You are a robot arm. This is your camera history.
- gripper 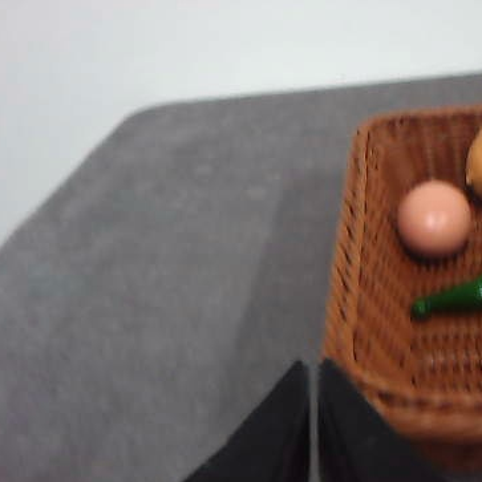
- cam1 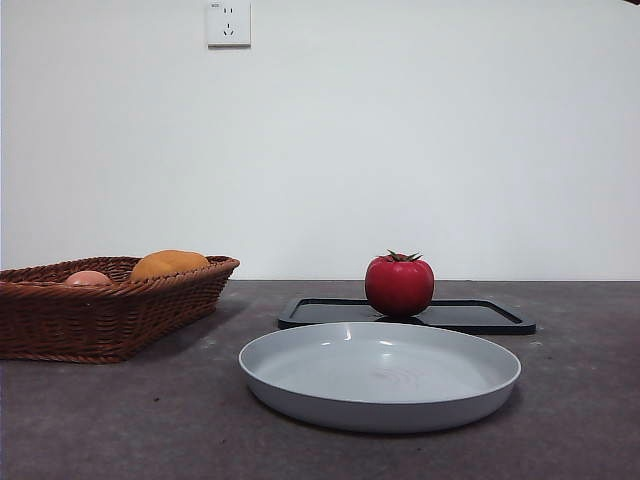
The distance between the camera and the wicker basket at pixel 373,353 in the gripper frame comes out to 25.1 cm.
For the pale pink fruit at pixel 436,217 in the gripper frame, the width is 4.3 cm.
